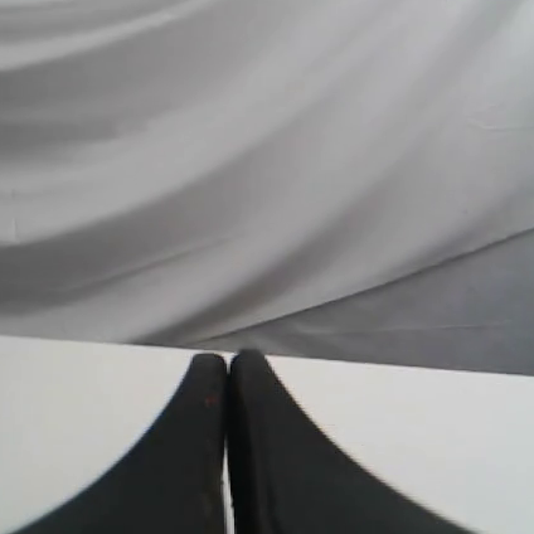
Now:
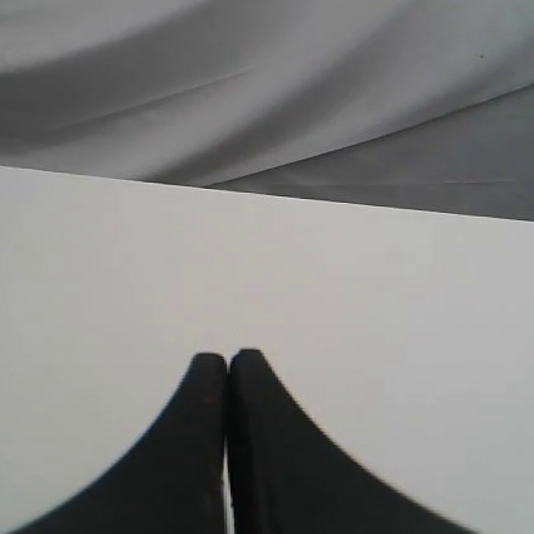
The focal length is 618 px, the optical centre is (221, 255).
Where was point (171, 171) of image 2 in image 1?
[179, 325]
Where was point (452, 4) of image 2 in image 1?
[432, 167]
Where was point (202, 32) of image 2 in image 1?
[204, 198]
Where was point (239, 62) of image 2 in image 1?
[240, 223]
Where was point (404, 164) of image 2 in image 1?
[403, 311]
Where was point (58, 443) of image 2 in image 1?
out of view
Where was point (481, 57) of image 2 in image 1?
[465, 211]
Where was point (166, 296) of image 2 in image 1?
hidden
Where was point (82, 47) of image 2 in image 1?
[94, 216]
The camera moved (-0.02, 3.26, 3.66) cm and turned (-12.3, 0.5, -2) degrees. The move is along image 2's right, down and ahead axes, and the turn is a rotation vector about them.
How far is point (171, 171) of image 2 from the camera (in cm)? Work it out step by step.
In image 1: (179, 325)
Lens distortion: small
Corrected for the turn = (179, 325) rotated by (12.3, -0.5, 2) degrees = (174, 190)
Shift in y = 190 - 171 = 19 px
Pixels from centre = 190 - 255 = -65 px
Depth = (focal length * move down - pixels from centre * move ahead) / shift = (618 * 3.26 - (-65) * 3.66) / 19 = (2014.68 - (-237.9)) / 19 = 2252.58 / 19 = 118.6 cm
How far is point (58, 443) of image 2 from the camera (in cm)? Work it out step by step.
In image 1: out of view, so can't triangulate
Depth by eye: about 37.1 cm
